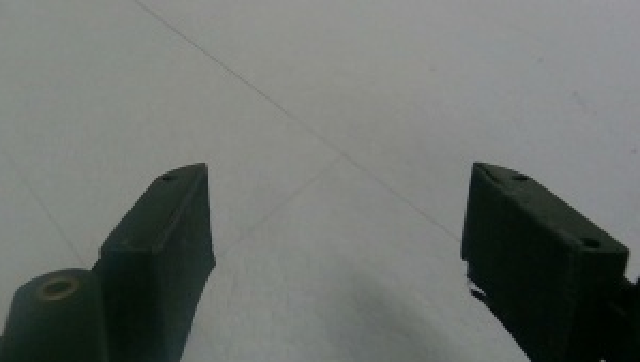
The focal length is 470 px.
Query: Which sits closer to the camera, the spot at pixel (x=444, y=43) or the spot at pixel (x=549, y=172), in this frame?
Result: spot at pixel (x=549, y=172)
Query: Which sits closer to the camera, the spot at pixel (x=114, y=33) or the spot at pixel (x=129, y=125), in this frame?
Result: spot at pixel (x=129, y=125)
Query: Which sits closer to the camera, the spot at pixel (x=369, y=116) or the spot at pixel (x=251, y=206), in this frame?
Result: spot at pixel (x=251, y=206)
